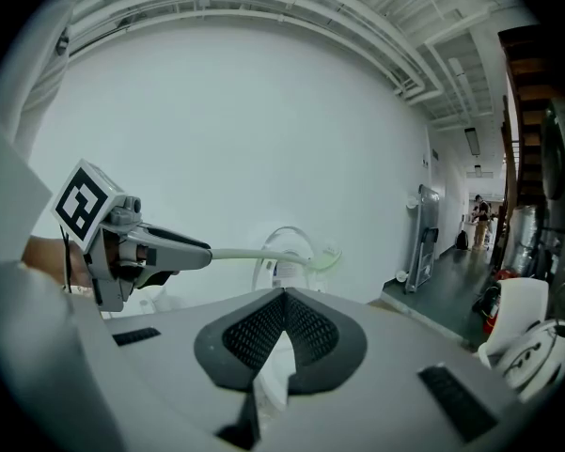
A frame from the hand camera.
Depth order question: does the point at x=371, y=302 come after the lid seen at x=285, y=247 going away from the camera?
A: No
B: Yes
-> B: Yes
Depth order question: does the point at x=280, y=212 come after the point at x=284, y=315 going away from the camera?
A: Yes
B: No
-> A: Yes
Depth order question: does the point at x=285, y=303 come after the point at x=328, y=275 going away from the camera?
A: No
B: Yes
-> A: No
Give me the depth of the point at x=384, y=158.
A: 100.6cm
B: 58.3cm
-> A: 100.6cm
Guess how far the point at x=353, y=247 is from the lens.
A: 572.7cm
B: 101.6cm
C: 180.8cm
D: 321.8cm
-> B: 101.6cm
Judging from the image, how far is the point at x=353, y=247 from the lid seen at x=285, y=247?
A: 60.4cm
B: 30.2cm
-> A: 60.4cm
